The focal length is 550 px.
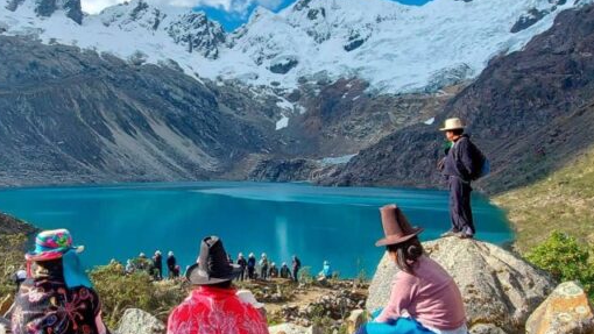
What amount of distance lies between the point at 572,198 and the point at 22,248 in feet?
142

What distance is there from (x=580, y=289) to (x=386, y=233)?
109 inches

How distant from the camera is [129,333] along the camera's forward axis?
6517 mm

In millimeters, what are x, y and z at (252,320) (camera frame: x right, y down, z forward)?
(-381, 1301, 4686)

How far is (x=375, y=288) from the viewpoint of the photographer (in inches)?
339

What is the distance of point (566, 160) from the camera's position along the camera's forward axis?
2683 inches

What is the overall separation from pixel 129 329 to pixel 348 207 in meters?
73.4

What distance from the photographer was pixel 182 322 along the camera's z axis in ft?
15.2

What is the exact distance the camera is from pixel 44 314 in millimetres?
3859

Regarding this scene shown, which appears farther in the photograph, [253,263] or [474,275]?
[253,263]

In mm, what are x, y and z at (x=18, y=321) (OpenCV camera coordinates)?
(-1979, 1099, 3895)

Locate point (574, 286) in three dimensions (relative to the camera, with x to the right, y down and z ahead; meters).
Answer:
(3.05, 1.32, 6.16)

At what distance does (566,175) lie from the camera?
5932 centimetres

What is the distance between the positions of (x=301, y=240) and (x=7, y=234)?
23.7 meters

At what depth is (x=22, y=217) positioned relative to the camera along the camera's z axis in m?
59.3

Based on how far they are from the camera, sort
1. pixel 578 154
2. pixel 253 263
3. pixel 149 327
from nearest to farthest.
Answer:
pixel 149 327 → pixel 253 263 → pixel 578 154

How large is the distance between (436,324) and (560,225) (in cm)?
4121

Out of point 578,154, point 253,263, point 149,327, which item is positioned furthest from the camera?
point 578,154

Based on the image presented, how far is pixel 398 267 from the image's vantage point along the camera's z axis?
4788 mm

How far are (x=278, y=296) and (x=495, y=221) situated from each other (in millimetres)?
40750

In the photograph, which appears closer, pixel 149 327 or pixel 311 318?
pixel 149 327

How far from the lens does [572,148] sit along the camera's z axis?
2803 inches

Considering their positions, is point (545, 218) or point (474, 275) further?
point (545, 218)
